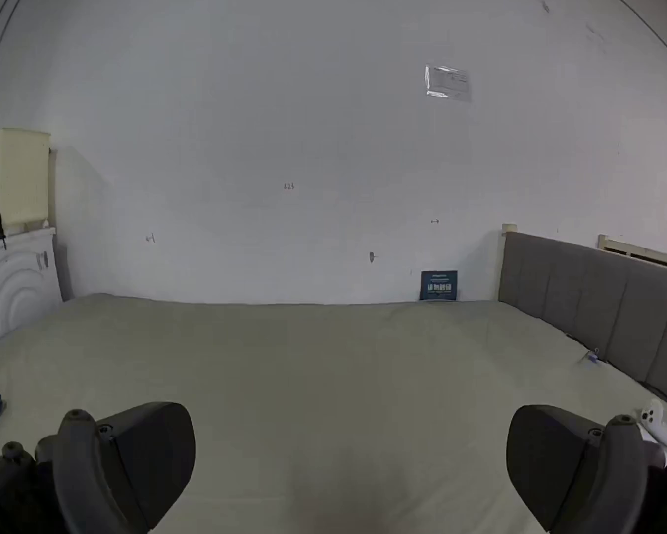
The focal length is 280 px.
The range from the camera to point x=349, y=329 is 33.9 inches.
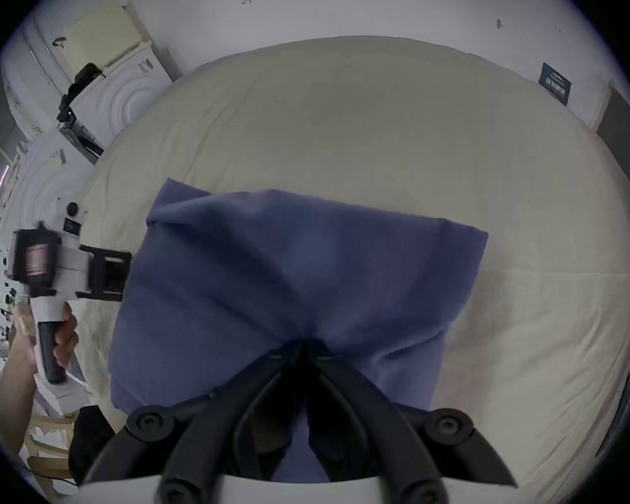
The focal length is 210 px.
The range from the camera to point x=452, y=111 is 6.8 inches.
